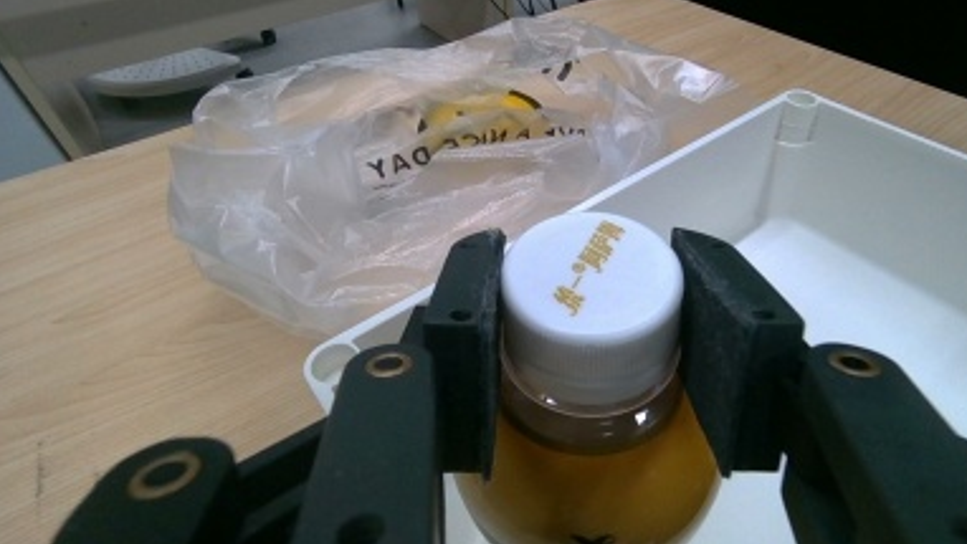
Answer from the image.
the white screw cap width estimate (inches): 1.1
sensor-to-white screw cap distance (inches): 3.4
